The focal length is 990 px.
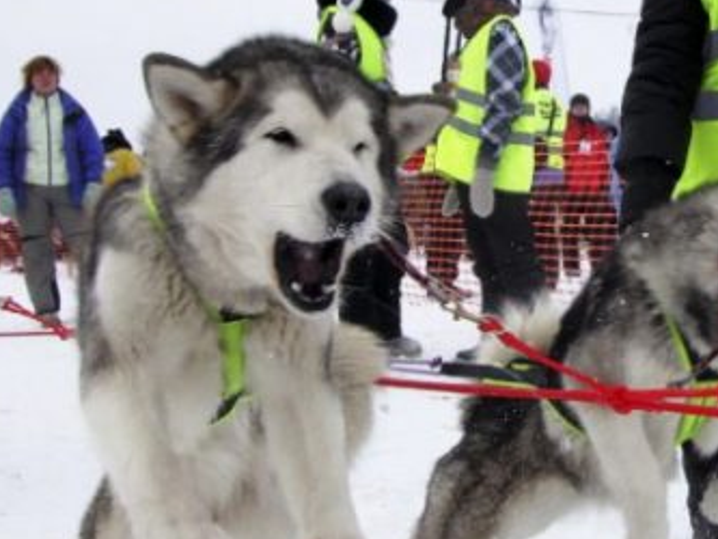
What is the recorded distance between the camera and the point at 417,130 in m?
2.26

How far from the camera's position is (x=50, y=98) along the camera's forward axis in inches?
274

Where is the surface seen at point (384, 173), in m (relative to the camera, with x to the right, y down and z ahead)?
(0.06, -0.22, 2.22)

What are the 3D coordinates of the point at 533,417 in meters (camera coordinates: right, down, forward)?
(0.47, 0.40, 2.69)

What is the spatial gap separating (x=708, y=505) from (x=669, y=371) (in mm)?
374

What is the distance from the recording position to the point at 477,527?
8.76ft

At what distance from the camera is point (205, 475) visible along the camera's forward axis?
2.17 m

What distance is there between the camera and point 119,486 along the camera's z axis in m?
1.97

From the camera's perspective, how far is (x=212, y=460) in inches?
84.9

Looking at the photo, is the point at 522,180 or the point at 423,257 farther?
the point at 423,257

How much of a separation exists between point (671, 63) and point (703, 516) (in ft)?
3.73

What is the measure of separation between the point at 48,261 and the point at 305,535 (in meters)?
5.92

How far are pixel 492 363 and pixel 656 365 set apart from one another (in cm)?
62

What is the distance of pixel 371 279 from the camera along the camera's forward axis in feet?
18.9

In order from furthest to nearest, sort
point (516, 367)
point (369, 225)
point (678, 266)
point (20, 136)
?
1. point (20, 136)
2. point (516, 367)
3. point (678, 266)
4. point (369, 225)

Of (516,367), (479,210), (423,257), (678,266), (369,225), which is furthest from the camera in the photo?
(423,257)

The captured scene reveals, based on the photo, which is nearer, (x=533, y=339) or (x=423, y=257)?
(x=533, y=339)

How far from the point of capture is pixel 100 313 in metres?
2.06

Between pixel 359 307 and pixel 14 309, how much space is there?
208 cm

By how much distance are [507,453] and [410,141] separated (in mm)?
929

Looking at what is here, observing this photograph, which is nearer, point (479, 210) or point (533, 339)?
point (533, 339)

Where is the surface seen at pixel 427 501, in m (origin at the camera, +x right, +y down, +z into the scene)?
(0.19, 0.65, 2.81)

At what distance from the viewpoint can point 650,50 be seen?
237cm
